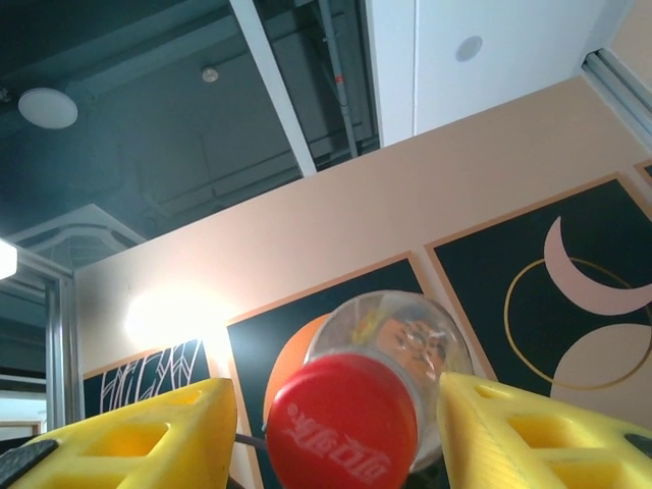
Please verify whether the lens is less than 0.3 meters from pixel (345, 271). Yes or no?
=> No.
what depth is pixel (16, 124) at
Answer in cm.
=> 192.2 centimeters.
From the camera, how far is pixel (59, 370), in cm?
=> 63.0 centimeters.
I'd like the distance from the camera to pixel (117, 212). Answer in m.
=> 2.425 meters.
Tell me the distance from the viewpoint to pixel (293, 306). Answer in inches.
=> 24.8 inches.
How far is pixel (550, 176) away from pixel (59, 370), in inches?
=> 33.0 inches.
